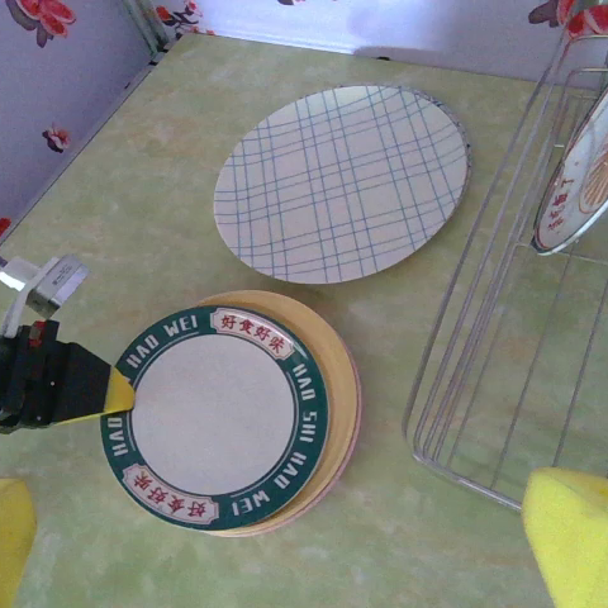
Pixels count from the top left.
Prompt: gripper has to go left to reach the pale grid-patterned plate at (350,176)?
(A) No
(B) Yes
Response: (A)

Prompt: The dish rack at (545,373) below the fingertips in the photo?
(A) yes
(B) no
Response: (B)

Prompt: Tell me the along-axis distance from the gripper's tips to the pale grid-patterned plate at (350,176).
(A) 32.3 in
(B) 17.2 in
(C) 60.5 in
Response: (B)

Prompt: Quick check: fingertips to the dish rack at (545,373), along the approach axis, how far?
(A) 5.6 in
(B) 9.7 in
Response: (B)

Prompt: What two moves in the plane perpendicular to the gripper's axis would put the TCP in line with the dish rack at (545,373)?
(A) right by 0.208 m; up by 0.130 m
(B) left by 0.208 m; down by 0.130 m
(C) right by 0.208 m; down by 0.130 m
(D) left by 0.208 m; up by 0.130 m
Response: (C)

